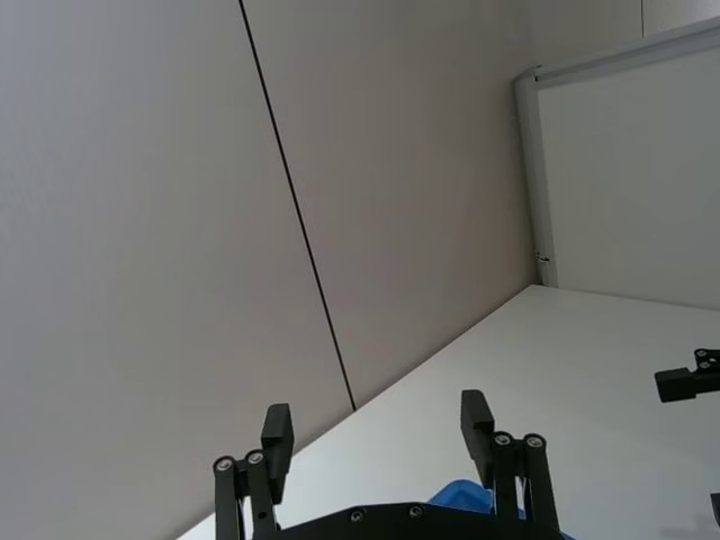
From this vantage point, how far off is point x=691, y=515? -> 344 millimetres
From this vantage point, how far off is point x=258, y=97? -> 453 millimetres
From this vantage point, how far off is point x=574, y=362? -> 563 millimetres
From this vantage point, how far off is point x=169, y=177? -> 405 millimetres
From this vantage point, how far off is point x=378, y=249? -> 570 millimetres
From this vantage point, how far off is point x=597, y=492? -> 381 millimetres
